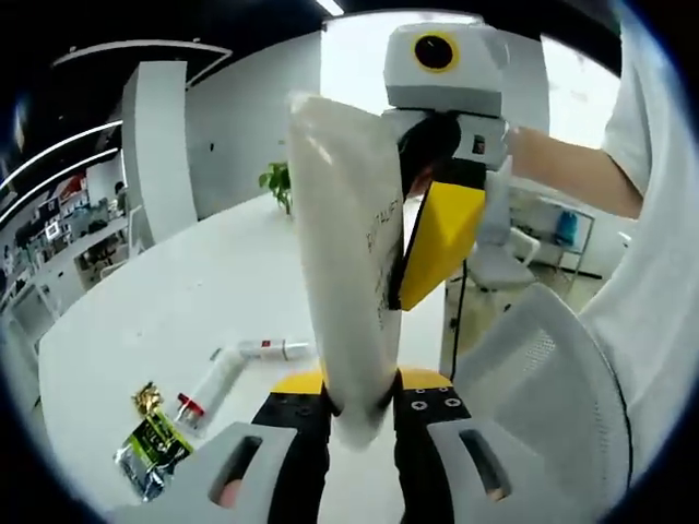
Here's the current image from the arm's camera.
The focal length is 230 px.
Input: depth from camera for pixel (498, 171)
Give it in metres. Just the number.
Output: 0.091
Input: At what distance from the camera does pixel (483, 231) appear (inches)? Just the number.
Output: 57.2
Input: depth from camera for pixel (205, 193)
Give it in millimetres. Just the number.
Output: 2965
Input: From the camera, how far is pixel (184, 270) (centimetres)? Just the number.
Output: 60.1
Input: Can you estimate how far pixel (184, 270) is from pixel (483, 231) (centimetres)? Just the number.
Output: 171.3
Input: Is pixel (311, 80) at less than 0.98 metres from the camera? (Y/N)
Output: N
